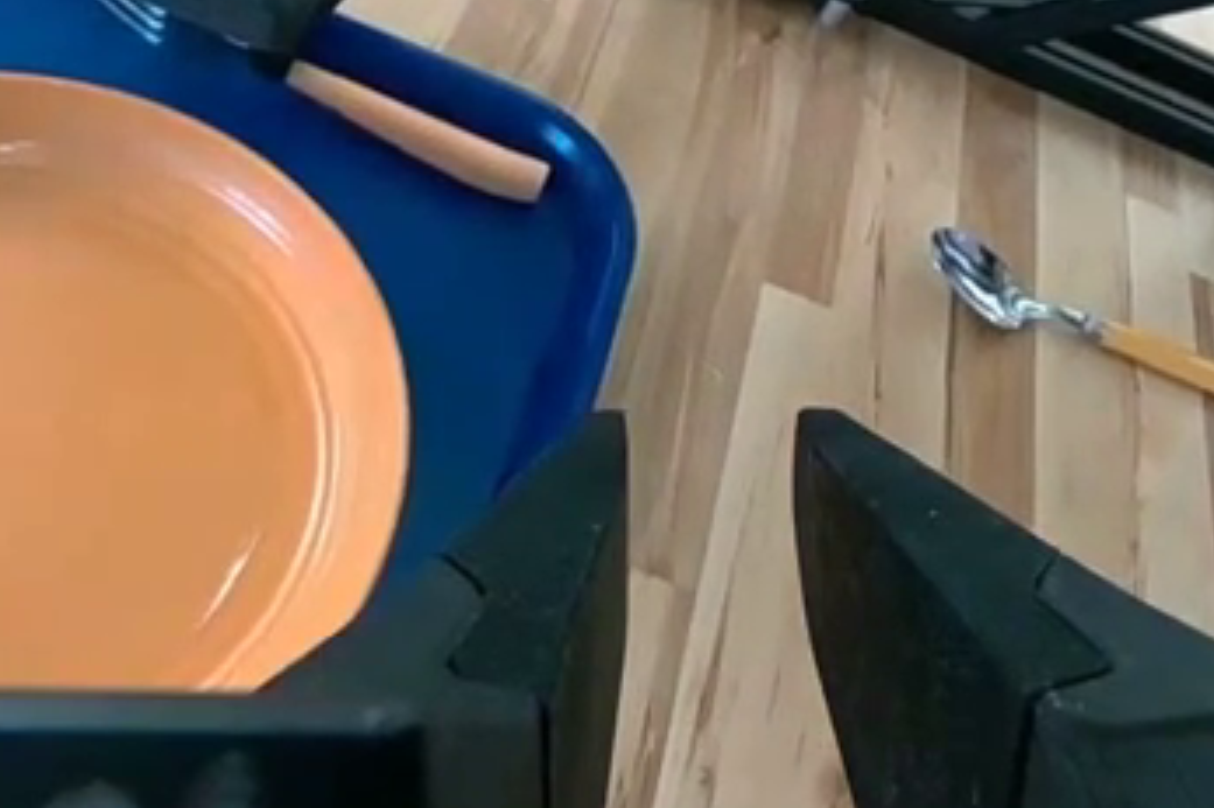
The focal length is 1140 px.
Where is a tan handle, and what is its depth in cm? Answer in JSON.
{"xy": [421, 141], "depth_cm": 46.3}
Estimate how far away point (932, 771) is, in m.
0.073
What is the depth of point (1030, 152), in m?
0.601
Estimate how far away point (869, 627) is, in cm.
8.3
